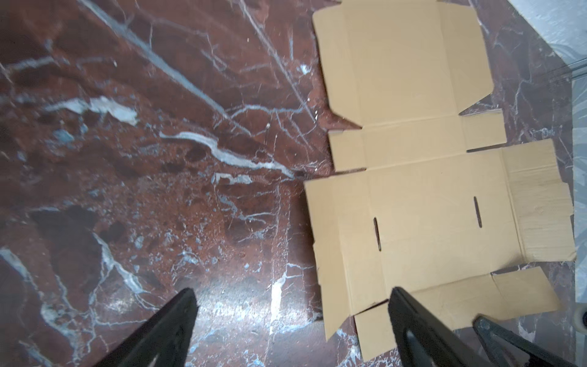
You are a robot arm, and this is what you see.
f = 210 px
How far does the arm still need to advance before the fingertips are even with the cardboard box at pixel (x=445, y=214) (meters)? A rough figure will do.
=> Depth-wise, along the approach, the cardboard box at pixel (x=445, y=214) lies in front of the fingers by 0.16m.
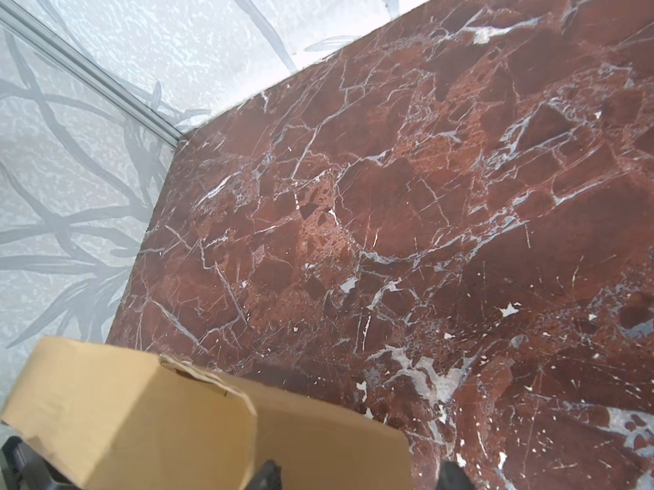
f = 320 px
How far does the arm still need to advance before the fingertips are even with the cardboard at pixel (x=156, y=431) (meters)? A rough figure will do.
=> Depth-wise, along the approach, the cardboard at pixel (x=156, y=431) lies in front of the fingers by 0.03m.
